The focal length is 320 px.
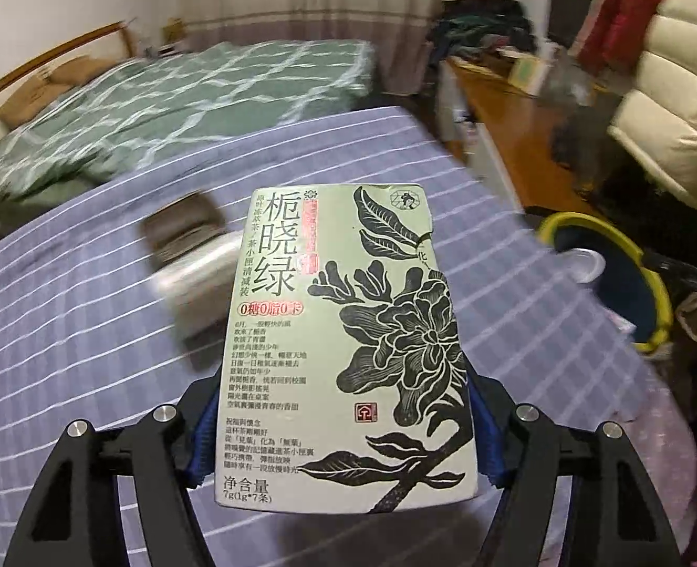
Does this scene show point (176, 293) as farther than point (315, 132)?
No

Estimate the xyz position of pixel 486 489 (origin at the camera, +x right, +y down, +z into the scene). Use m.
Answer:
(0.075, 0.112, 0.137)

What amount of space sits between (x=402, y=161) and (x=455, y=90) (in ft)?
4.700

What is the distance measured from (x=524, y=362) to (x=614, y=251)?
371 mm

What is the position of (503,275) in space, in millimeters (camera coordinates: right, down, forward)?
(121, -5, 232)

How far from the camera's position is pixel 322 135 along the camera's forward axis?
33.0 centimetres

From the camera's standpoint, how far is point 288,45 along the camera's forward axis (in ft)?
5.000

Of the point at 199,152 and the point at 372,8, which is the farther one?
the point at 372,8

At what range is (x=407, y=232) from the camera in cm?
11.2

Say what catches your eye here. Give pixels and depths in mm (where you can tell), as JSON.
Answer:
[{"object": "checked table", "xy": [54, 332]}, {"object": "green tea box", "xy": [344, 343], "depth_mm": 92}]

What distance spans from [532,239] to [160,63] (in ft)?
7.771

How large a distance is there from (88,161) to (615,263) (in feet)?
4.218

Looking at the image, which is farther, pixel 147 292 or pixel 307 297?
pixel 147 292

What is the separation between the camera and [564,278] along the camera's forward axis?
0.233m

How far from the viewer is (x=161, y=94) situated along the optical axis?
103.3 cm

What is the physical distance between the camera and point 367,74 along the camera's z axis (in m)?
1.211

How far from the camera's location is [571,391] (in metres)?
0.170

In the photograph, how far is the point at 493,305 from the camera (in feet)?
0.704
